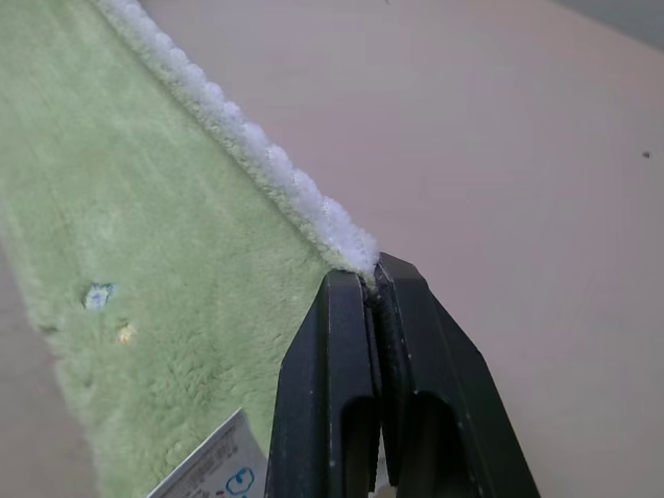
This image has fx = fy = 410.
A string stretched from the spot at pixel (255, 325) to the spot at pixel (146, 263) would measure 1.7 in.
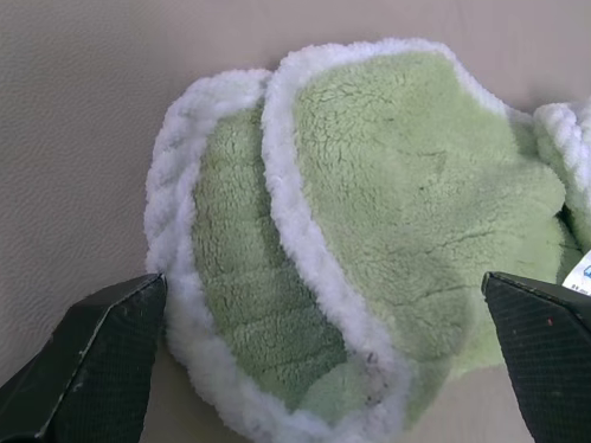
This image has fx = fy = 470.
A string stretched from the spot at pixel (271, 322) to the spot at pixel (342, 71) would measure 2.6 in.
